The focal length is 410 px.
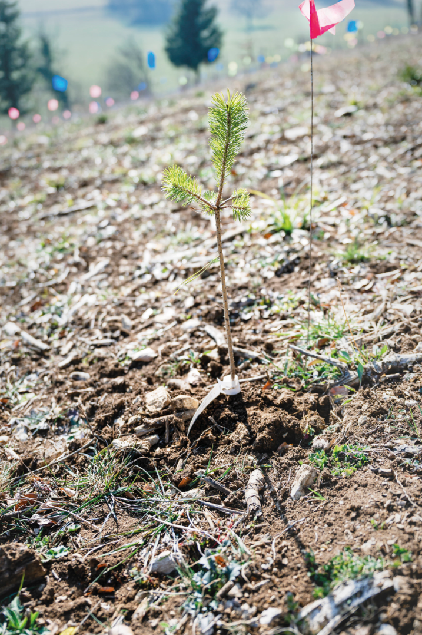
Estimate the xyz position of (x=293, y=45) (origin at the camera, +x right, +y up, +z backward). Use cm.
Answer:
(349, 1154, -1704)

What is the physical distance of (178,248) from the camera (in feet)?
13.4

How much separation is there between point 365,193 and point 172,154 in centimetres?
371

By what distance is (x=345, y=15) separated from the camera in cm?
188

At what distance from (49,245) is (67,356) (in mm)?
2197

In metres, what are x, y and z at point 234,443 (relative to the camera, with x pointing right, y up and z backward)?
(0.12, -0.64, -2.14)

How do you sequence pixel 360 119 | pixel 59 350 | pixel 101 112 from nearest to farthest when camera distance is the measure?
pixel 59 350
pixel 360 119
pixel 101 112

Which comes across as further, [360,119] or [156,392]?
[360,119]

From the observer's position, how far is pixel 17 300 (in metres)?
4.04

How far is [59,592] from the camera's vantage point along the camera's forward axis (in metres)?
1.76

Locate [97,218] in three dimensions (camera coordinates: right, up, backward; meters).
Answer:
(-1.43, 1.26, -5.21)

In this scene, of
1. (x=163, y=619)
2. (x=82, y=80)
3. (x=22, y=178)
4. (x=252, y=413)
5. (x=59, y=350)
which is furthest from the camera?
(x=82, y=80)

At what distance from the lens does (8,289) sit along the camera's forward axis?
4256 millimetres

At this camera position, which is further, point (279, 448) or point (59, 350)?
point (59, 350)

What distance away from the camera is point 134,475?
216 cm

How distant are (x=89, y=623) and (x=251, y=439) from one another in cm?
100

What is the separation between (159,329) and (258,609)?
1.92m

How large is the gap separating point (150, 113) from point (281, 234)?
9005mm

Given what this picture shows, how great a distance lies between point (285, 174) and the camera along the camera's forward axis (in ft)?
16.5

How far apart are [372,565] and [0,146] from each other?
43.8 ft

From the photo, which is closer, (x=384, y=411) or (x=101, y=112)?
(x=384, y=411)

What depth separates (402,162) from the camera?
454 cm

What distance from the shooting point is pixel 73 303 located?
3736mm
